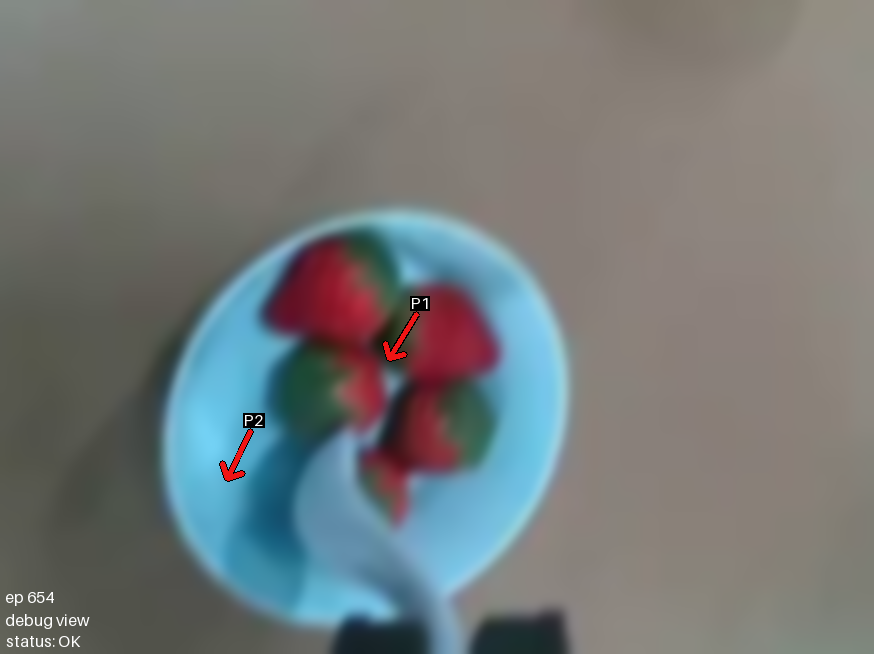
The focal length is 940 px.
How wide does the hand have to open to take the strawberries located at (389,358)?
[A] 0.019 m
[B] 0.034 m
[B] 0.034 m

